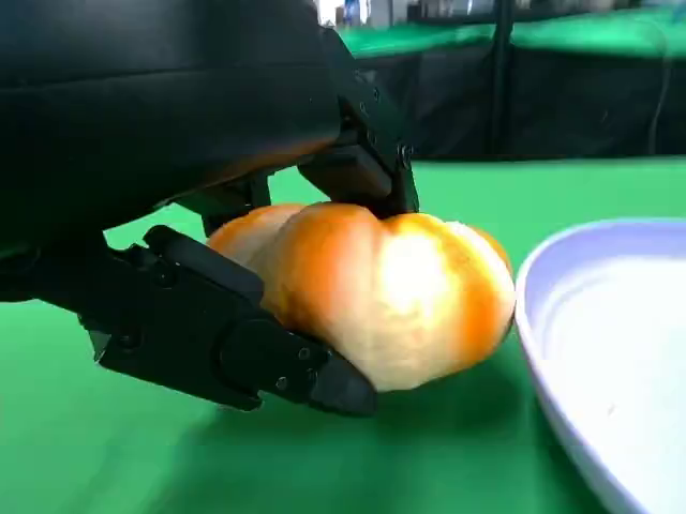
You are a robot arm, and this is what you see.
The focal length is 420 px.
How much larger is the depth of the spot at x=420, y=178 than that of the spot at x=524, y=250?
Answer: 150 mm
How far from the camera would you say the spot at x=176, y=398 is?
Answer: 184 mm
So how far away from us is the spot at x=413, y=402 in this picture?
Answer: 169 mm
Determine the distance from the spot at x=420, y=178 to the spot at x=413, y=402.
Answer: 288 mm
